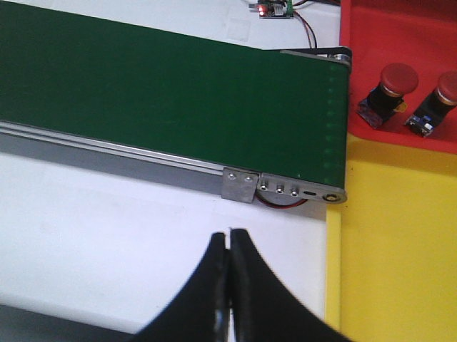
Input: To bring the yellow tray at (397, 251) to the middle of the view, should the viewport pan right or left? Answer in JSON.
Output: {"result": "right"}
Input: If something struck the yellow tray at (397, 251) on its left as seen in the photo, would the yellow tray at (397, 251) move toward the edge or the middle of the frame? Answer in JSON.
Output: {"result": "the edge"}
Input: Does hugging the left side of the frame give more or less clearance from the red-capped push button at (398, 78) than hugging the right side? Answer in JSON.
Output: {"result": "more"}
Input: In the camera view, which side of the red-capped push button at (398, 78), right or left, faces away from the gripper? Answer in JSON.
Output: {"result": "right"}
